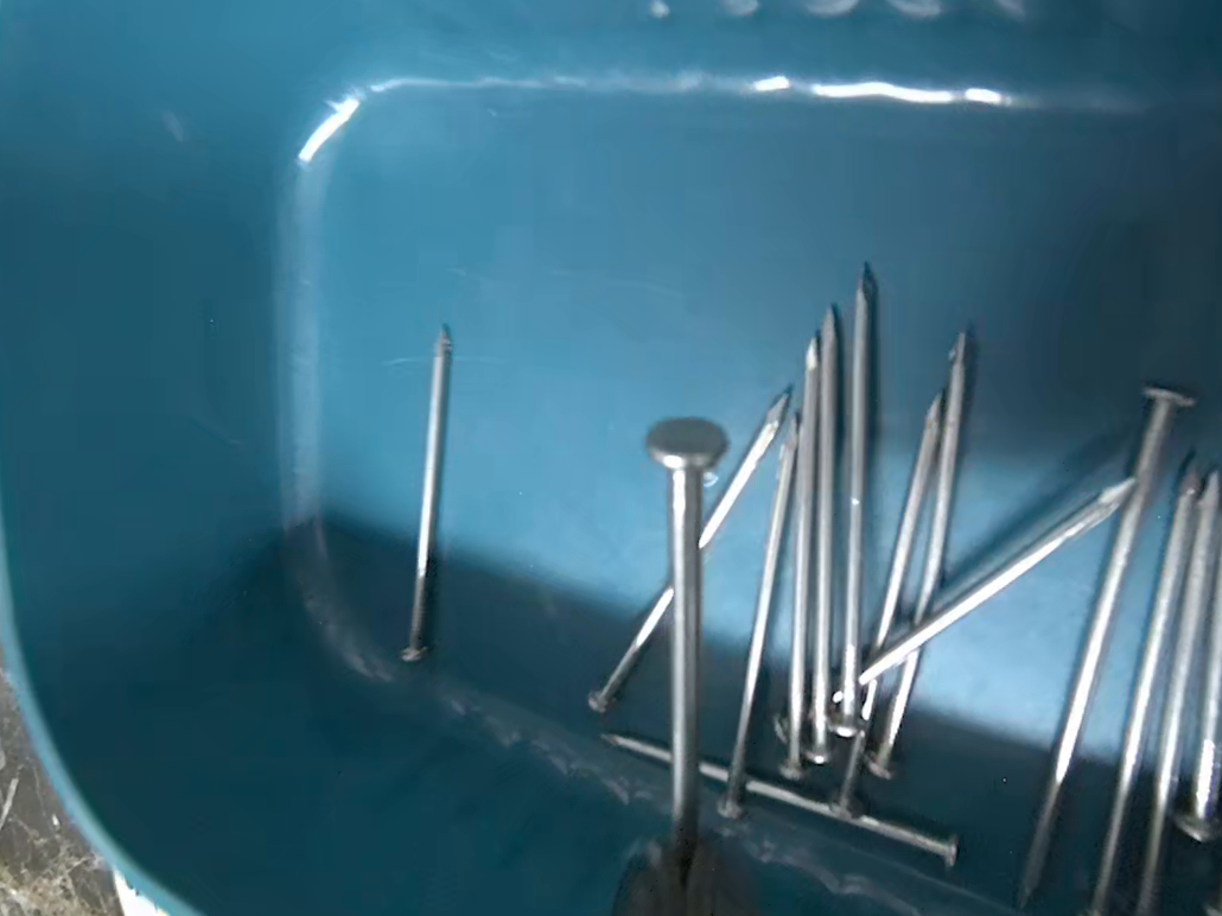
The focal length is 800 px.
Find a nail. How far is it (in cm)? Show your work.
Position in the image: (443, 354)
Endpoints: (413, 660), (448, 333)
Apparent span = sqrt((448 - 413)^2 + (660 - 333)^2) = 329 px
Real span ≈ 7.5 cm
Depth = focal length * real span / apparent span = 800 * 7.5 / 329 = 18.2 cm
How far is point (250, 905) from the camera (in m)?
0.15
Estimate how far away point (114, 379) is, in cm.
16.6
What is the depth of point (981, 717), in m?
0.14
